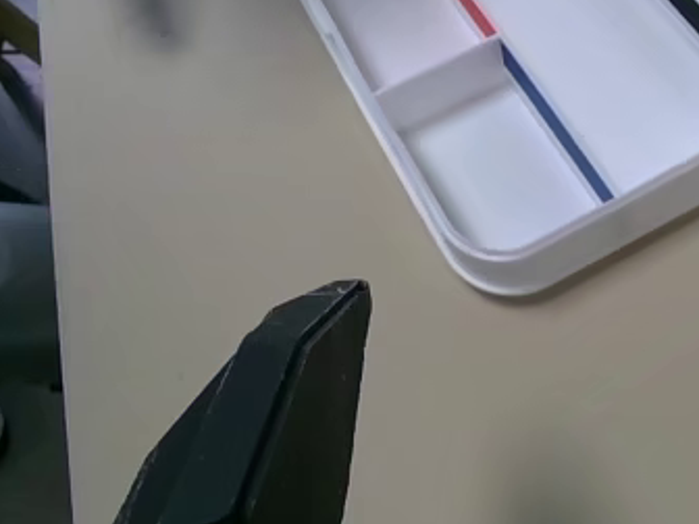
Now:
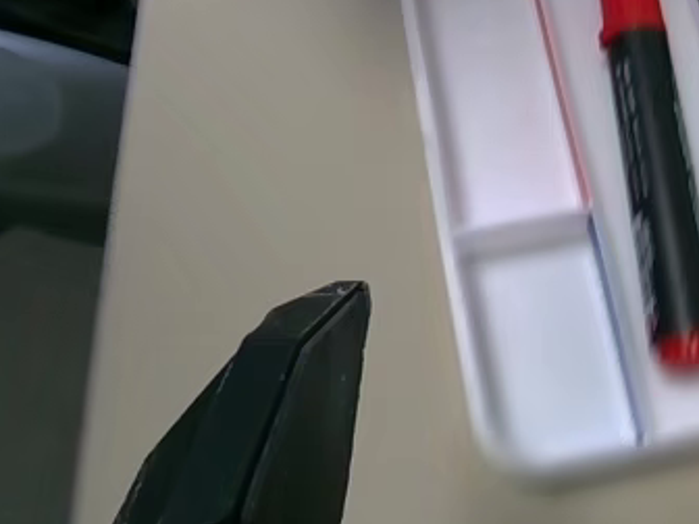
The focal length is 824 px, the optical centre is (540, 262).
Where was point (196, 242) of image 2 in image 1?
[128, 205]
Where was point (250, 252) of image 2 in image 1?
[183, 195]
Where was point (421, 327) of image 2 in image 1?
[368, 199]
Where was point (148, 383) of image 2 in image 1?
[107, 338]
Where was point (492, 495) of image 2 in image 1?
[485, 317]
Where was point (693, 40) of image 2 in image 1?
out of view
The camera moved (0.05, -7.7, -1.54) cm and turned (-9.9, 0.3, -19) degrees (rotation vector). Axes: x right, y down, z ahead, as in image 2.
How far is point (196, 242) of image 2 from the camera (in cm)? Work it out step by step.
Same point in image 1: (128, 205)
Lens distortion: small
Corrected for the turn = (128, 205) rotated by (9.9, -0.3, 19) degrees = (172, -79)
Parallax in y = -79 − 242 = -321 px
Pixels from centre = -79 − 262 = -341 px
Depth = (focal length × move down − pixels from centre × move ahead) / parallax = (824 × (-7.7) − (-341) × (-1.54)) / (-321) = (-6344.8 − 525.14) / (-321) = -6869.94 / (-321) = 21.4 cm
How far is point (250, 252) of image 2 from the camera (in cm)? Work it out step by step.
Same point in image 1: (183, 195)
Lens distortion: small
Corrected for the turn = (183, 195) rotated by (9.9, -0.3, 19) degrees = (230, -70)
Parallax in y = -70 − 252 = -322 px
Pixels from centre = -70 − 262 = -332 px
Depth = (focal length × move down − pixels from centre × move ahead) / parallax = (824 × (-7.7) − (-332) × (-1.54)) / (-322) = (-6344.8 − 511.28) / (-322) = -6856.08 / (-322) = 21.3 cm
